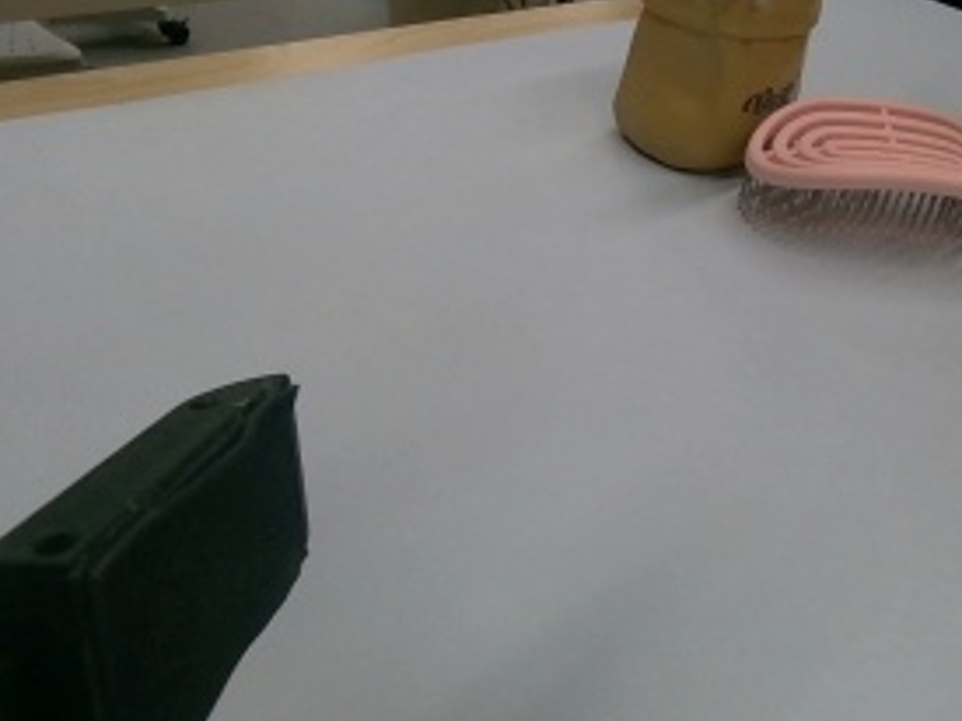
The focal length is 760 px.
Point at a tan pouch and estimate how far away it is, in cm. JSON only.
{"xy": [715, 68], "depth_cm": 31.0}
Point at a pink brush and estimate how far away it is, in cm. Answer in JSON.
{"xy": [872, 166], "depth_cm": 29.3}
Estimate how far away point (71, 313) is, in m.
0.231
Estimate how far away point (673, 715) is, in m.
0.158
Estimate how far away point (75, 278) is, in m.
0.244
